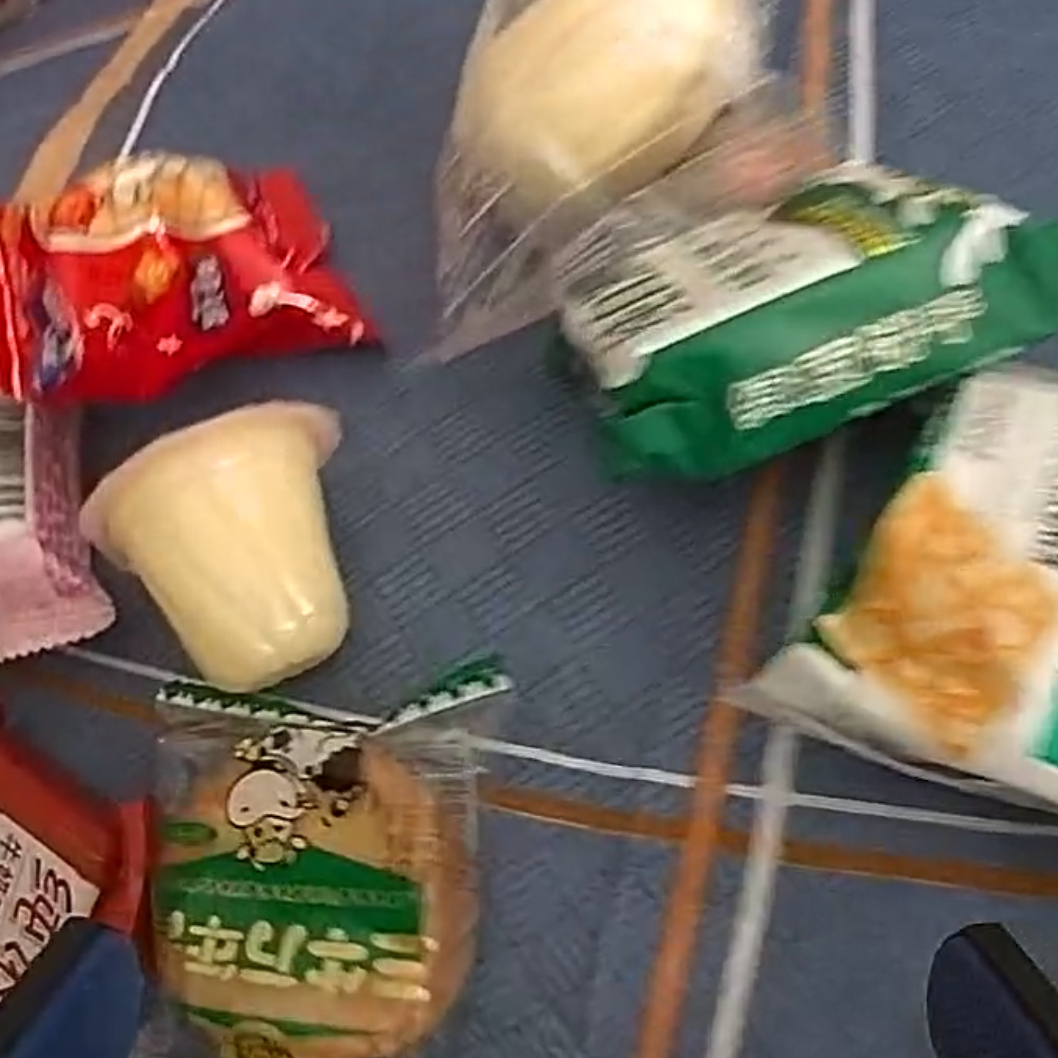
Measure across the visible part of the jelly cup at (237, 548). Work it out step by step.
Physical size: about 4.2 cm
Opposite edges: (193, 425), (283, 678)
Size in the image = sqrt((283 - 193)^2 + (678 - 425)^2) = 269 px
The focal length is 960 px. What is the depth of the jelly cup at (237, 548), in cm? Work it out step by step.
Distance = focal length * physical size / size in the image = 960 * 4.2 / 269 = 15.0 cm
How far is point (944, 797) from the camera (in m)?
0.128
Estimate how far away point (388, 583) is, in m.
0.165
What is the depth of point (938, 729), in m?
0.107
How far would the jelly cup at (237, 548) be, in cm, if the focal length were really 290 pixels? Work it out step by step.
Distance = focal length * physical size / size in the image = 290 * 4.2 / 269 = 4.5 cm
